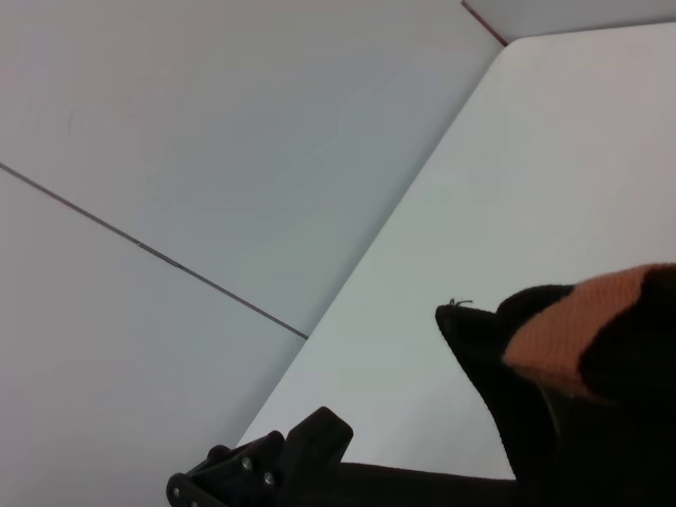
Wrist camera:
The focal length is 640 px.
The image puts the surface at column 373, row 116 at a depth of 685 mm.
The surface at column 86, row 352 and the surface at column 431, row 461 differ in depth, and the closer of them is the surface at column 431, row 461.
The estimated depth of the surface at column 371, row 174 from the camera is 701 mm.
